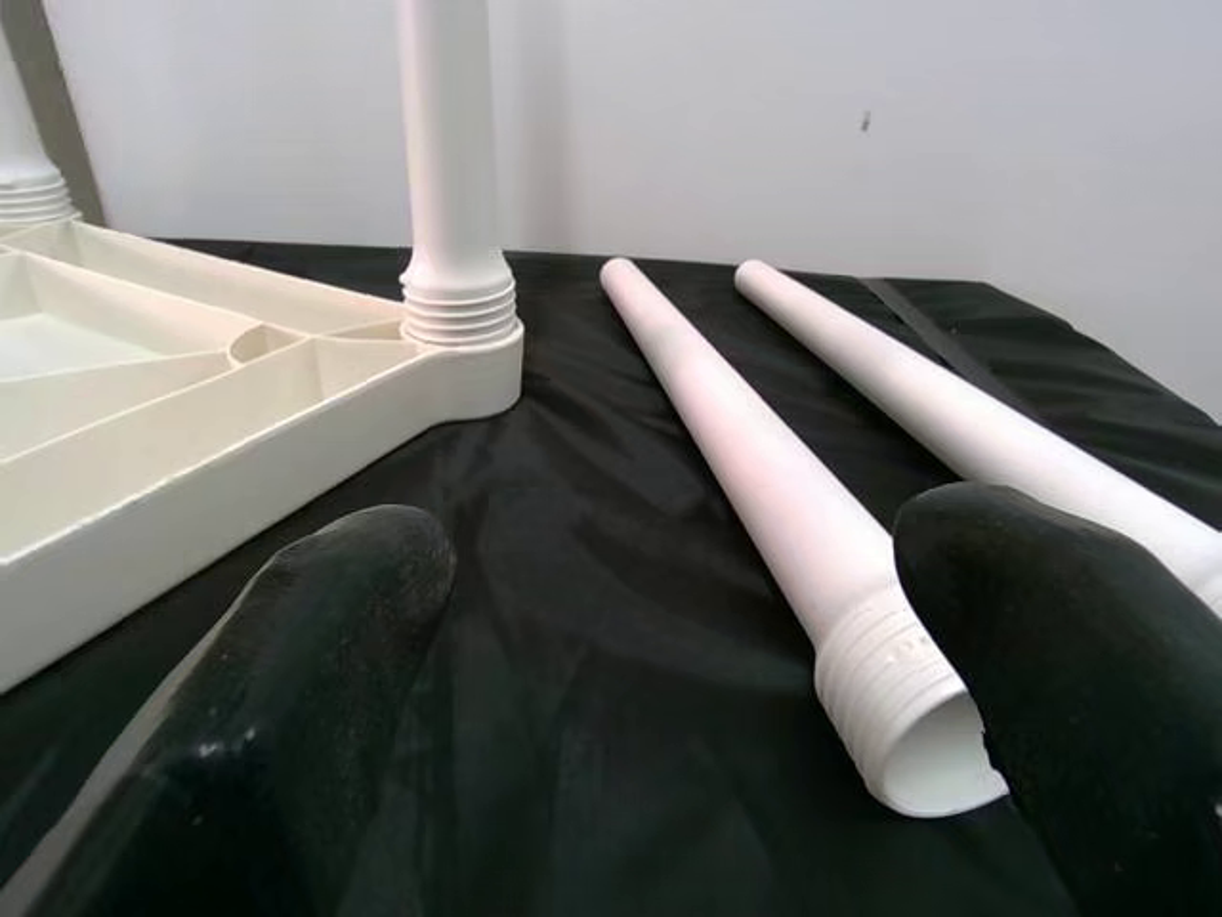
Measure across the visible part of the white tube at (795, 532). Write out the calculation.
Physical size: about 3.3 cm
Edges: (760, 552), (856, 501)
Apparent size = sqrt((856 - 760)^2 + (552 - 501)^2) = 109 px
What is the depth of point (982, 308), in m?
0.570
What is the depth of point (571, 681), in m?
0.215
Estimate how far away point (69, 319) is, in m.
0.439
